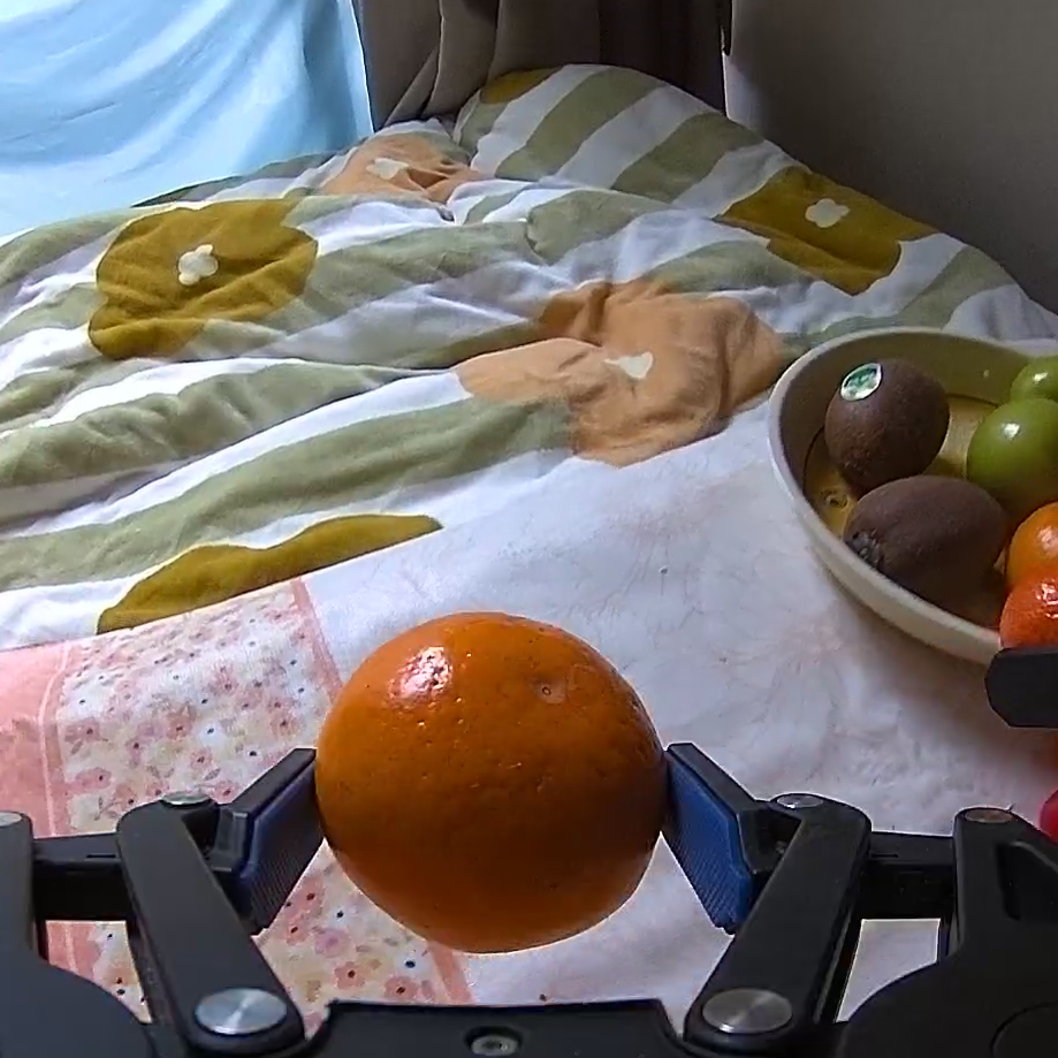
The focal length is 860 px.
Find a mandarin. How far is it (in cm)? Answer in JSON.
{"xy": [492, 781], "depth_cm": 12.0}
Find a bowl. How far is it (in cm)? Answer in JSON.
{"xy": [977, 371], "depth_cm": 36.6}
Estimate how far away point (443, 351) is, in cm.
75.5
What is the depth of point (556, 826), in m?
0.119
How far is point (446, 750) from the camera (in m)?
0.123
